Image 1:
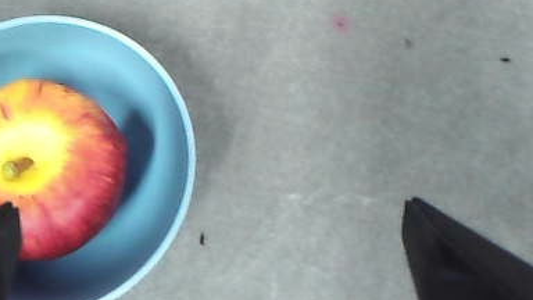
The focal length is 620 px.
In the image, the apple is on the left.
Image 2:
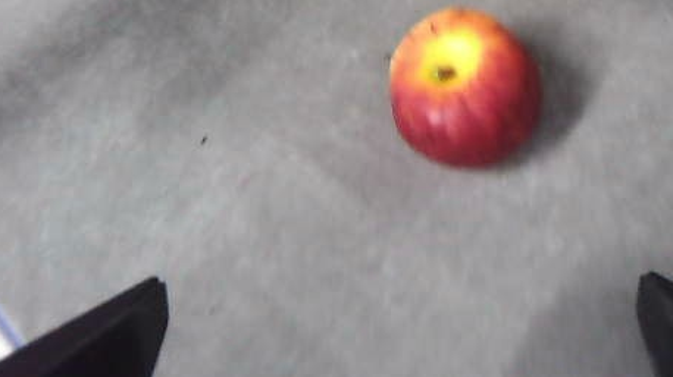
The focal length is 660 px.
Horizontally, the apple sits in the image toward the right.
